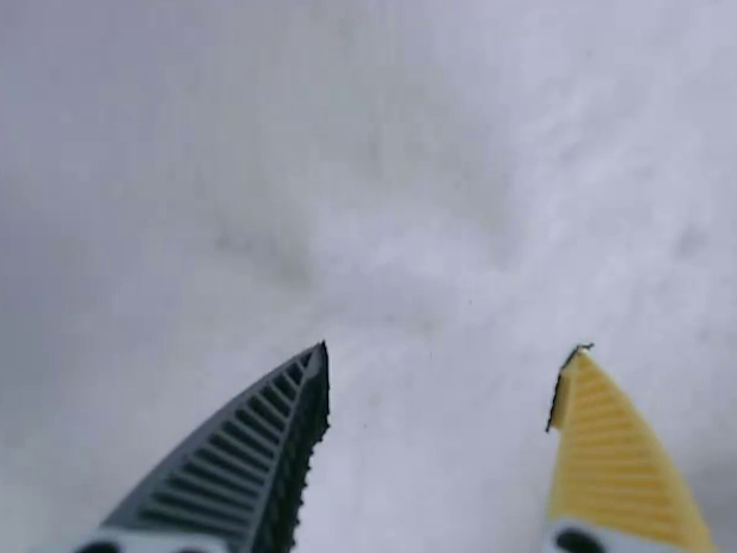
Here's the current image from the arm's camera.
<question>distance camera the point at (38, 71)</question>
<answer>About 12.8 cm.</answer>
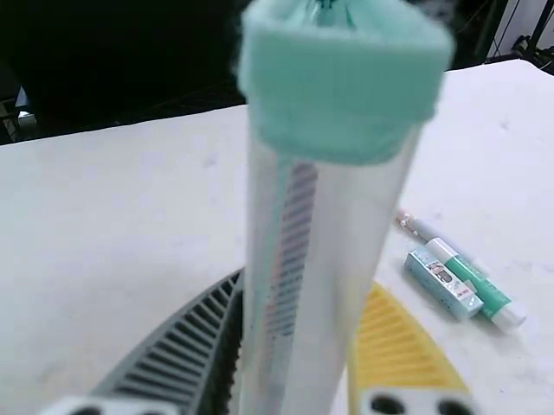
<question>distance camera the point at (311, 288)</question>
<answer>About 10.2 cm.</answer>
